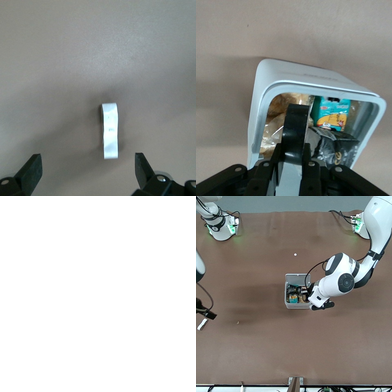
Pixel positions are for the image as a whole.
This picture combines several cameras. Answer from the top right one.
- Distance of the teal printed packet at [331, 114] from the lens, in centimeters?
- Its depth is about 19.0 centimeters.
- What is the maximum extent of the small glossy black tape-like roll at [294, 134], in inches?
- It measures roughly 2.0 inches.
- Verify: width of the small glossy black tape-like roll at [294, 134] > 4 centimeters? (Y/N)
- N
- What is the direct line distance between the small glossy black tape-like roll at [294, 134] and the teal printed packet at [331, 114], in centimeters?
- Roughly 7.0 centimeters in a straight line.
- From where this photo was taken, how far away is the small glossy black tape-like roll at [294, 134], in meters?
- Its depth is about 0.134 meters.
